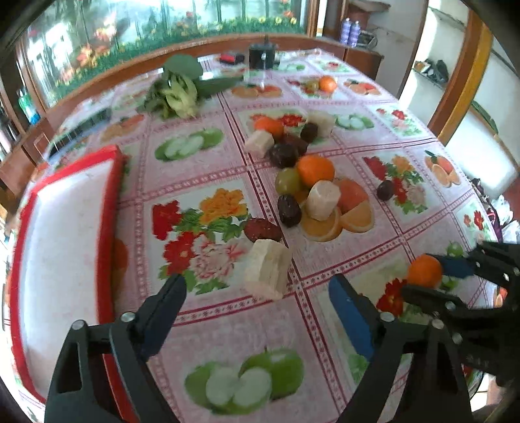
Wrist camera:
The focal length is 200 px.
Quick check: the pale blocky chunk at pixel (x=260, y=141) wider than 5.9cm? -> No
What's the depth to the pale blocky chunk at pixel (x=260, y=141) (cm)? Use a full sentence. -> The camera is separated from the pale blocky chunk at pixel (x=260, y=141) by 18.8cm.
